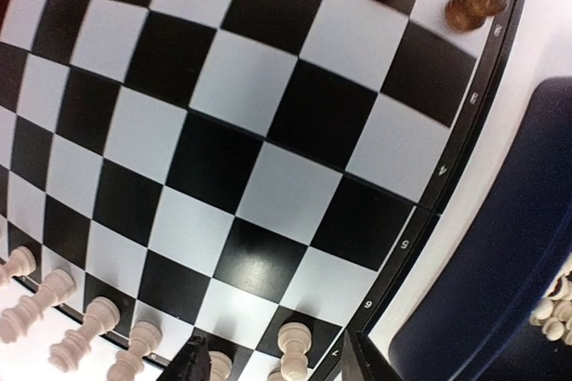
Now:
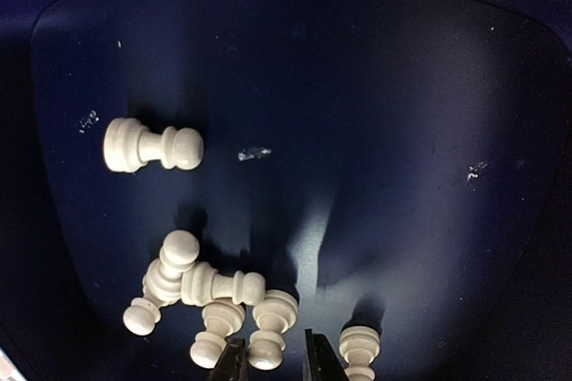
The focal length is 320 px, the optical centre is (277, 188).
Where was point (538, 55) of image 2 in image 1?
out of view
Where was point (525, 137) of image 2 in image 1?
out of view
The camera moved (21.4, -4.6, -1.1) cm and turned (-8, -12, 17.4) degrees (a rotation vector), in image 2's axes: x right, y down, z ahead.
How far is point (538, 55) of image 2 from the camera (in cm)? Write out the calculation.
In image 1: out of view, so can't triangulate
Depth ≈ 6.0 cm
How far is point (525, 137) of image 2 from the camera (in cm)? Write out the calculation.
In image 1: out of view, so can't triangulate
Depth ≈ 7.1 cm
